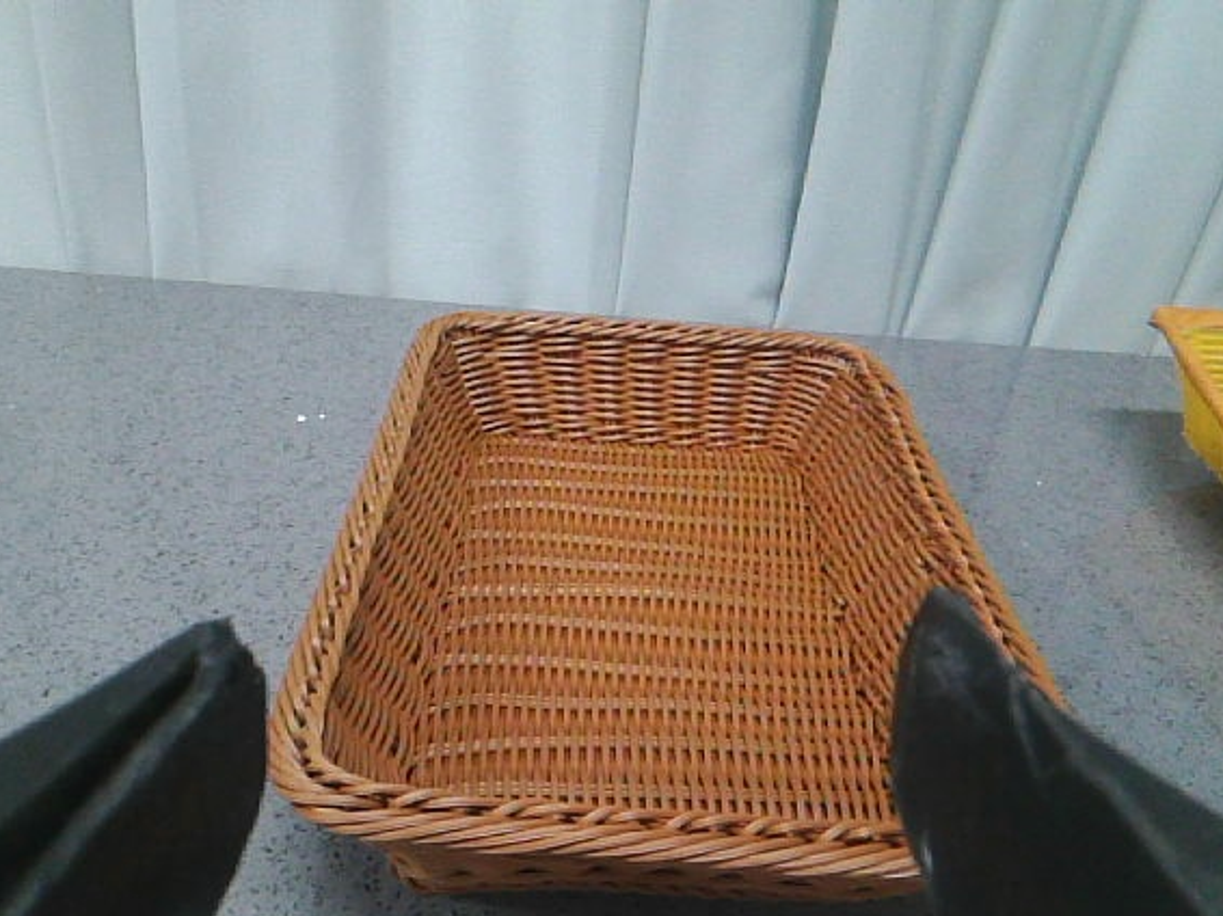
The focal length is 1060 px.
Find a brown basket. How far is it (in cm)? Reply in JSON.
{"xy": [640, 551], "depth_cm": 48.4}
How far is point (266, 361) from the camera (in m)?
0.634
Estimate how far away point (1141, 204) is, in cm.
72.0
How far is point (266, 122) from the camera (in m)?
0.670
